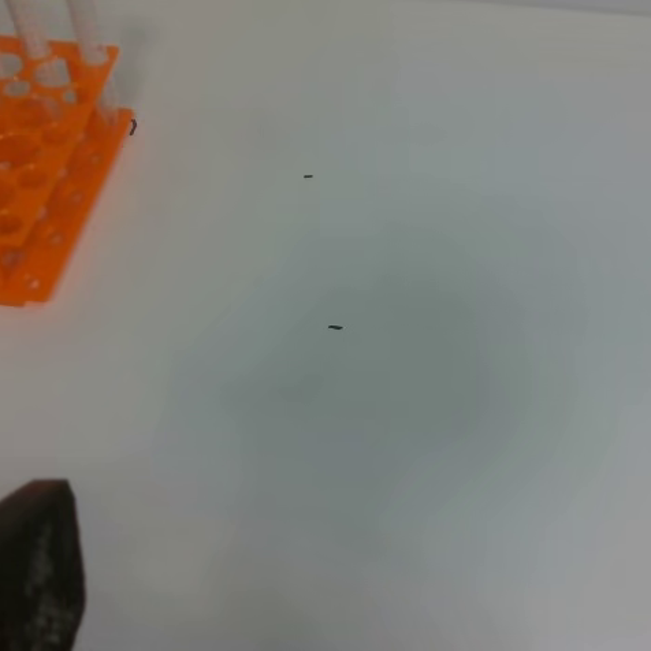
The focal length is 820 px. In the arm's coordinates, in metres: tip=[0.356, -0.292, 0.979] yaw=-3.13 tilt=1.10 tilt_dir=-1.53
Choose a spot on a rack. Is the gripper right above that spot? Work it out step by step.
Rack: pixel (3, 171)
Spot straight below the gripper: below the picture
Offset right in the picture ≈ -0.209 m
Offset up in the picture ≈ 0.308 m
Picture right, in the arm's axes = (cos(yaw), sin(yaw)) = (cos(-3.13), sin(-3.13)) = (-1.000, -0.012)
Picture up, in the arm's axes = (-sin(yaw), cos(yaw)) = (0.012, -1.000)
Move = offset right × picture right + offset up × picture up = -0.209 × (-1.000, -0.012) + 0.308 × (0.012, -1.000) = (0.213, -0.305) m
Goal = tip + move = (0.356, -0.292) + (0.213, -0.305) = (0.569, -0.597) m
Length of the move = √(0.213² + (-0.305)²) = 0.372 m
Lined up (within 0.02 m)? 0.372 ≥ 0.02, so no
